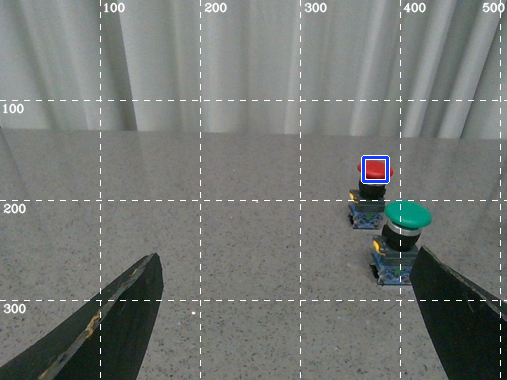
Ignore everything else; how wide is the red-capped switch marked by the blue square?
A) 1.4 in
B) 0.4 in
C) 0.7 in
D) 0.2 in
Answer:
A) 1.4 in
